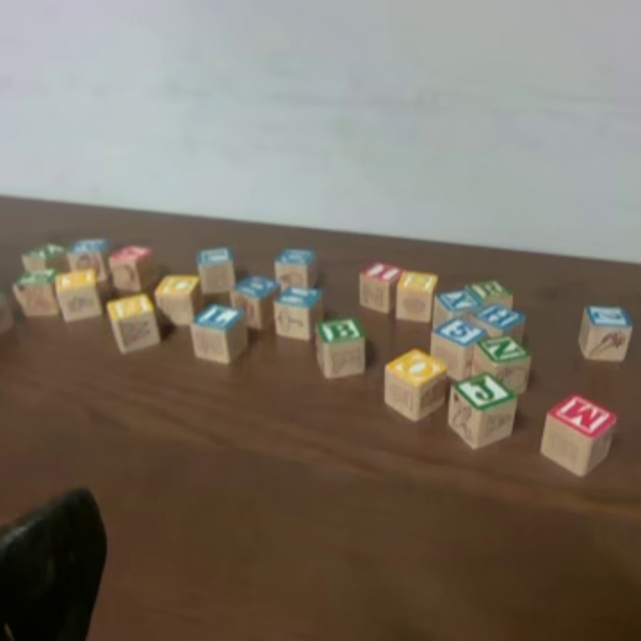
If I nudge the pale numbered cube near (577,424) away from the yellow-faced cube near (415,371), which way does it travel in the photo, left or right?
right

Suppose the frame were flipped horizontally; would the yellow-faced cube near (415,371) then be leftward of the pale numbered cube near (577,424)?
no

